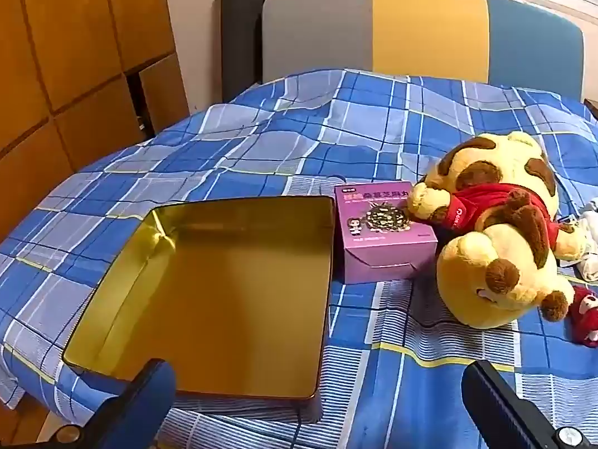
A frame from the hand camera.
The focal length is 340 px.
Suppose a robot drags the blue plaid bed cover at [397, 445] a little to the right. Relative to the image, is that away from the centre or toward the centre?
a. away from the centre b. toward the centre
a
If you swept your gaze across the photo from one side edge to the other, which edge, right or left, should you start from to reach the yellow plush toy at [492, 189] as late as possible?
a. left b. right
a
If a grasp were aimed at the exact centre of this view, on which side of the blue plaid bed cover at [397, 445] would the gripper close, right or left?
a. right b. left
b
If the camera were level and pointing due north, would the yellow plush toy be toward the east or west?
a. west b. east
b
